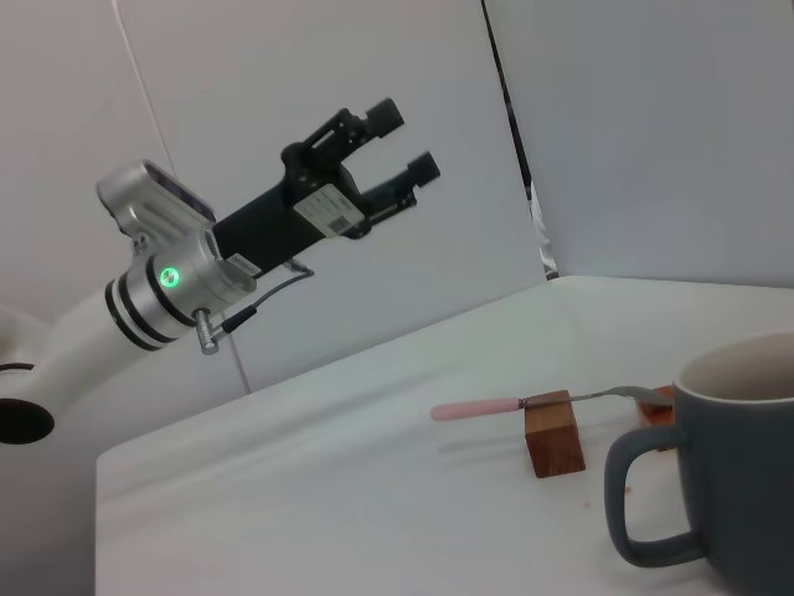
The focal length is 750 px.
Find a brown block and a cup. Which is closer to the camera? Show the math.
Brown block: pixel (550, 425), depth ≈ 44.7 cm
Cup: pixel (732, 433), depth ≈ 27.6 cm
Compare the depths: 27.6 < 44.7
Closer to the camera: cup
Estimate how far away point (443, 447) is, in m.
0.544
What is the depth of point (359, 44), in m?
0.855
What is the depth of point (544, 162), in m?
0.935
